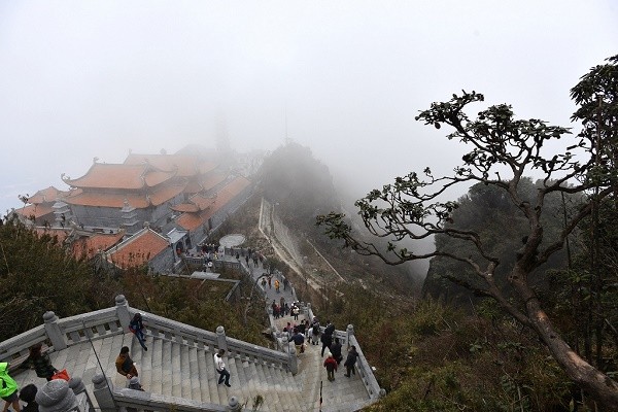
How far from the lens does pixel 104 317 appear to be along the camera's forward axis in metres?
9.62

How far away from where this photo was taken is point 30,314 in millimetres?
9984

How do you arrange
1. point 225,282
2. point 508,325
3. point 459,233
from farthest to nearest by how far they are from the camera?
point 225,282 → point 508,325 → point 459,233

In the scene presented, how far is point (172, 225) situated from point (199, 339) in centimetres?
2503

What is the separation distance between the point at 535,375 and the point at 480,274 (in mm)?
2357

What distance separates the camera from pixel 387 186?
7363mm

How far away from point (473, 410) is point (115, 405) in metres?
6.65

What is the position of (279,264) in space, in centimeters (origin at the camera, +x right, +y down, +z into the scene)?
(-256, 507, 3241)

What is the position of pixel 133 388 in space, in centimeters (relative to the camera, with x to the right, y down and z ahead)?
(-350, 365, 742)

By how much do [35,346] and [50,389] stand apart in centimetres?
445

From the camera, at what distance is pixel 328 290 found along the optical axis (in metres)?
29.7

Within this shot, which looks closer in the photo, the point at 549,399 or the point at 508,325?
the point at 549,399

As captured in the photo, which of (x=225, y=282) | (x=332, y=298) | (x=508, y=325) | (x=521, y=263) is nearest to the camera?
(x=521, y=263)

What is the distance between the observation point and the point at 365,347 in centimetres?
1518

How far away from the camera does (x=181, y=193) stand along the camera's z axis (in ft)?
127

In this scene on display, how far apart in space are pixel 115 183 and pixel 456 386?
34209 mm

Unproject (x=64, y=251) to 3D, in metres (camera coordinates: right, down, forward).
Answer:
(-9.16, 1.72, 13.94)

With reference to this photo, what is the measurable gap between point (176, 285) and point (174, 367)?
7742mm

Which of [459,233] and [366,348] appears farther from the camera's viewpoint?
[366,348]

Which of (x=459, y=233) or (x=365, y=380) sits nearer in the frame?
(x=459, y=233)

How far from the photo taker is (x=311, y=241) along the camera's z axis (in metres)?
45.9

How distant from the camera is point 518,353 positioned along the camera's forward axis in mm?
7641

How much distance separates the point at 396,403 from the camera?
29.2 ft
